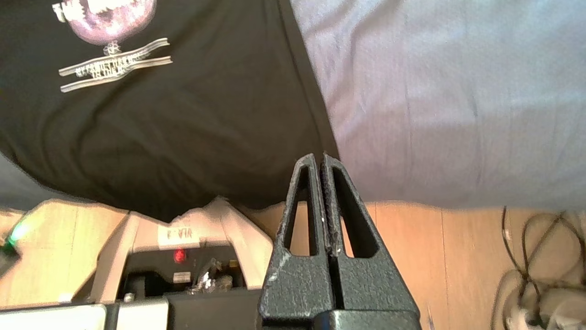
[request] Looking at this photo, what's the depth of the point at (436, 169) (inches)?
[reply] The camera is 15.0in from the point at (436, 169).
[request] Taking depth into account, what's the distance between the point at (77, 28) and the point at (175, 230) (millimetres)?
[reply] About 451mm.
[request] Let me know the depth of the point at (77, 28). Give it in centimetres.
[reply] Estimated at 42.1cm.
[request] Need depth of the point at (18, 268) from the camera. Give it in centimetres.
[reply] It's roughly 103.3cm from the lens.
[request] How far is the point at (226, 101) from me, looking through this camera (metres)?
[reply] 0.389m.
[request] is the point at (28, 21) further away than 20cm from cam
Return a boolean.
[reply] True
